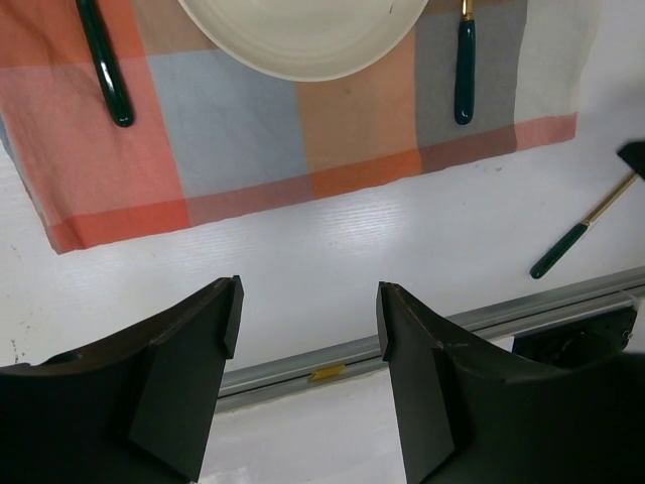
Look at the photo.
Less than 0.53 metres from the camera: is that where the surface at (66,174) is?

yes

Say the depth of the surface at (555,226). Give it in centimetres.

44.5 centimetres

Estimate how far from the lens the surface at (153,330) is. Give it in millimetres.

95 millimetres

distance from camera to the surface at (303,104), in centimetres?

31.1 centimetres

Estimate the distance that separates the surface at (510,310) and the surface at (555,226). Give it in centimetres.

11.2 centimetres

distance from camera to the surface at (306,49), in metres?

0.291 metres

